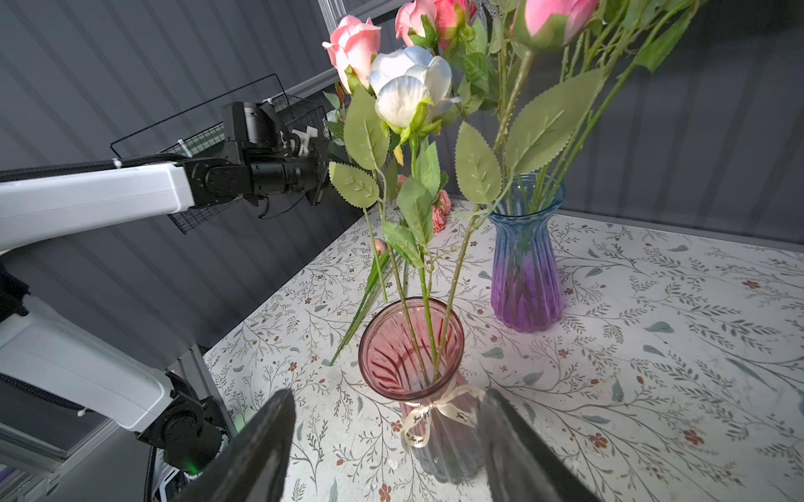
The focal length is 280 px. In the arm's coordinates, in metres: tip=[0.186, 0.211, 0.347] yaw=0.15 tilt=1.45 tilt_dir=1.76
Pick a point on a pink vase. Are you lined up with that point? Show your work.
Pink vase: at (450, 457)
Where the gripper would land if lowered straight down: below the image
Offset right in the image ≈ -0.009 m
Offset up in the image ≈ 0.075 m
Image right, in the arm's axes = (cos(yaw), sin(yaw)) = (cos(0.15), sin(0.15)) = (0.989, 0.149)
Image up, in the arm's axes = (-sin(yaw), cos(yaw)) = (-0.149, 0.989)
Move = offset right · image right + offset up · image up = -0.009 · (0.989, 0.149) + 0.075 · (-0.149, 0.989) = (-0.020, 0.073) m
Target = tip + move = (0.186, 0.211) + (-0.020, 0.073) = (0.166, 0.284) m
Length of the move = √((-0.020)² + 0.073²) = 0.076 m
Lined up (within 0.02 m)? 0.076 ≥ 0.02, so no
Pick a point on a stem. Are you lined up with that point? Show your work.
Stem: at (523, 67)
Where the gripper would land if lowered straight down: below the image
Offset right in the image ≈ 0.109 m
Offset up in the image ≈ 0.157 m
Image right, in the arm's axes = (cos(yaw), sin(yaw)) = (cos(0.15), sin(0.15)) = (0.989, 0.149)
Image up, in the arm's axes = (-sin(yaw), cos(yaw)) = (-0.149, 0.989)
Move = offset right · image right + offset up · image up = 0.109 · (0.989, 0.149) + 0.157 · (-0.149, 0.989) = (0.084, 0.172) m
Target = tip + move = (0.186, 0.211) + (0.084, 0.172) = (0.270, 0.383) m
Length of the move = √(0.084² + 0.172²) = 0.191 m
Lined up (within 0.02 m)? 0.191 ≥ 0.02, so no
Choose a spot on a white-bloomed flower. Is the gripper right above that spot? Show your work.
White-bloomed flower: at (408, 77)
Where the gripper would land if lowered straight down: below the image
Offset right in the image ≈ 0.039 m
Offset up in the image ≈ 0.200 m
Image right, in the arm's axes = (cos(yaw), sin(yaw)) = (cos(0.15), sin(0.15)) = (0.989, 0.149)
Image up, in the arm's axes = (-sin(yaw), cos(yaw)) = (-0.149, 0.989)
Move = offset right · image right + offset up · image up = 0.039 · (0.989, 0.149) + 0.200 · (-0.149, 0.989) = (0.009, 0.204) m
Target = tip + move = (0.186, 0.211) + (0.009, 0.204) = (0.195, 0.415) m
Length of the move = √(0.009² + 0.204²) = 0.204 m
Lined up (within 0.02 m)? 0.204 ≥ 0.02, so no
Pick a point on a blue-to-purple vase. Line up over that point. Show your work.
Blue-to-purple vase: at (526, 285)
Where the gripper would land if lowered straight down: below the image
Offset right in the image ≈ 0.136 m
Offset up in the image ≈ 0.244 m
Image right, in the arm's axes = (cos(yaw), sin(yaw)) = (cos(0.15), sin(0.15)) = (0.989, 0.149)
Image up, in the arm's axes = (-sin(yaw), cos(yaw)) = (-0.149, 0.989)
Move = offset right · image right + offset up · image up = 0.136 · (0.989, 0.149) + 0.244 · (-0.149, 0.989) = (0.098, 0.262) m
Target = tip + move = (0.186, 0.211) + (0.098, 0.262) = (0.284, 0.473) m
Length of the move = √(0.098² + 0.262²) = 0.280 m
Already lined up (within 0.02 m)? 0.280 ≥ 0.02, so no
